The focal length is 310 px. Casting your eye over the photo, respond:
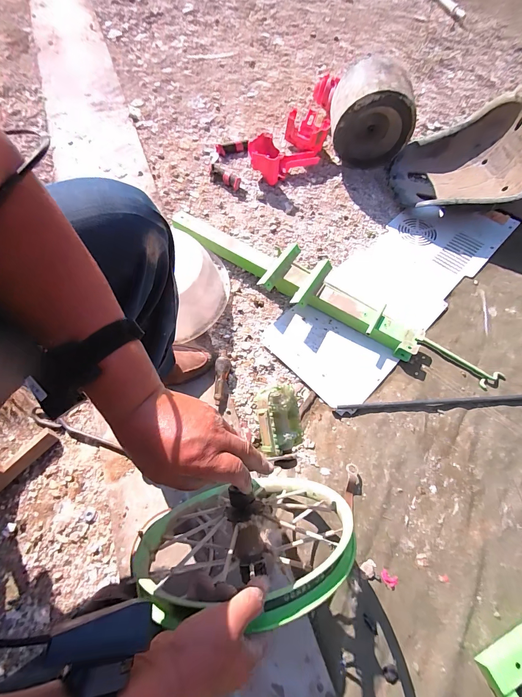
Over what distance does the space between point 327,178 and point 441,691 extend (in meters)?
1.243

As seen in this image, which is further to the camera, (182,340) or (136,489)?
(182,340)

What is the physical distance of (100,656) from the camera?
0.710ft

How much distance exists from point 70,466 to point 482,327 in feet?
3.362

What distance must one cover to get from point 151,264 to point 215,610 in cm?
36.5

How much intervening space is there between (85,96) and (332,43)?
1054 mm

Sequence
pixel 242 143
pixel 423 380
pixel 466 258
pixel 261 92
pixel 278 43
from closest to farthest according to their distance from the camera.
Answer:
pixel 423 380
pixel 466 258
pixel 242 143
pixel 261 92
pixel 278 43

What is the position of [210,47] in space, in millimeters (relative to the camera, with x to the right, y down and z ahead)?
(-227, -1354, 1383)

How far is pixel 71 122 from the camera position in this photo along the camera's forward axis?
1120 millimetres

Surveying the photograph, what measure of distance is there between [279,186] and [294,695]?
1196mm

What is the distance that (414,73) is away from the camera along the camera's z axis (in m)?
1.225

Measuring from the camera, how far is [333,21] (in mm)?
1409

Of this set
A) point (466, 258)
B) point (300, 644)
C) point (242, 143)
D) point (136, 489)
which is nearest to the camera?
point (300, 644)

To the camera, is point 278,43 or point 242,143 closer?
point 242,143

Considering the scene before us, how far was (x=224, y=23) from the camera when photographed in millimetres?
1445

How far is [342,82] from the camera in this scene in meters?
0.894

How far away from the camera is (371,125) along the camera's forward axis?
0.932 meters

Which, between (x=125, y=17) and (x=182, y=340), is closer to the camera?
(x=182, y=340)

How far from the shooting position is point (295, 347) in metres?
0.776

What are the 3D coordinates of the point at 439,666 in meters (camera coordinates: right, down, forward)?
(0.298, 0.531, 0.515)

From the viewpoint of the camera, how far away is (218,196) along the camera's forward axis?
0.996 metres

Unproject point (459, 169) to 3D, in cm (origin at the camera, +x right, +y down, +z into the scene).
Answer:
(63.9, -57.7, 99.0)

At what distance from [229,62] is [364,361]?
1.438 m
